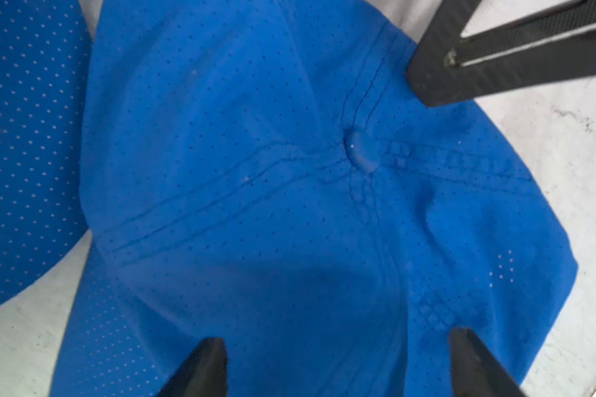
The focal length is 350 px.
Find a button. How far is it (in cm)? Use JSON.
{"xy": [362, 151], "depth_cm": 13.8}
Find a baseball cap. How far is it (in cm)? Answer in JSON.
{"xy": [390, 221], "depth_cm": 14.0}
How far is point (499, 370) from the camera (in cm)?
7.5
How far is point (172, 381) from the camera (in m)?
0.07
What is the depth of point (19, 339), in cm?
15.2
